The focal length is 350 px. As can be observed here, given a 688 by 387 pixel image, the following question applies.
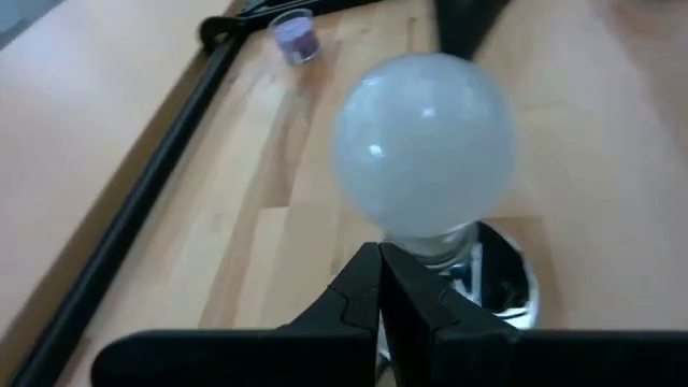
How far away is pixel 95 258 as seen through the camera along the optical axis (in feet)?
0.948

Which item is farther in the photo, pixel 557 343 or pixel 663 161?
pixel 663 161

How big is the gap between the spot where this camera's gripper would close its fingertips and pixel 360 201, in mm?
22

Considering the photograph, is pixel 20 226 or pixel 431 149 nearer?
pixel 431 149

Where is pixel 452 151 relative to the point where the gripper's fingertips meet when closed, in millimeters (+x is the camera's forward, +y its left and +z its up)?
(0, -23, 34)

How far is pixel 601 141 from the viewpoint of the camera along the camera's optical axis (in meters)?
0.239

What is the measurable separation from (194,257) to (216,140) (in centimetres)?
14.3

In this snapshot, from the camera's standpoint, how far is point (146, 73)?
0.523m

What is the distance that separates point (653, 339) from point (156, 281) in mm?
309

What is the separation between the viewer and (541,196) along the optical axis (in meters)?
0.228

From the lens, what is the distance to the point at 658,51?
27.3 centimetres

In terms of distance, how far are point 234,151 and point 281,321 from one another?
0.192 m

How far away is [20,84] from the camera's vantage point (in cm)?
67.4

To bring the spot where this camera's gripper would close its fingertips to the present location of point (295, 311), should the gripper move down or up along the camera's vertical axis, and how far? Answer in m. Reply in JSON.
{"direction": "down", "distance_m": 0.056}

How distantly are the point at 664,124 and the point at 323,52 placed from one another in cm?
33.3

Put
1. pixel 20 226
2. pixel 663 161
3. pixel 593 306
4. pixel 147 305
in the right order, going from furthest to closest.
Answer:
pixel 20 226
pixel 147 305
pixel 663 161
pixel 593 306

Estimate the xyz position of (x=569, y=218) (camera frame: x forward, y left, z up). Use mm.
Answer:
(213, -137, -13)

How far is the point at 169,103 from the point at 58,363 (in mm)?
315

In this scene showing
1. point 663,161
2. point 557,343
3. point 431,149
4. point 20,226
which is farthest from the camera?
point 20,226

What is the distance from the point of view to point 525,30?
33.6 cm

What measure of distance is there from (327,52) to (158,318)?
0.331 meters

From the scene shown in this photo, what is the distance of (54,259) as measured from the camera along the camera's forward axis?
0.319 m

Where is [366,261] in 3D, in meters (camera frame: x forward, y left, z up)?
(0.089, -0.005, -0.016)

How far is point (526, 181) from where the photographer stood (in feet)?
0.779

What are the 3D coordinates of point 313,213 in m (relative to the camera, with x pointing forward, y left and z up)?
(0.273, 0.026, -0.013)

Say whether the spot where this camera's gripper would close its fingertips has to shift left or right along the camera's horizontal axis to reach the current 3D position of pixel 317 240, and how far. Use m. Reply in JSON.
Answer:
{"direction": "left", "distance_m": 0.032}

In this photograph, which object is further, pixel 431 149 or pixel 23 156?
pixel 23 156
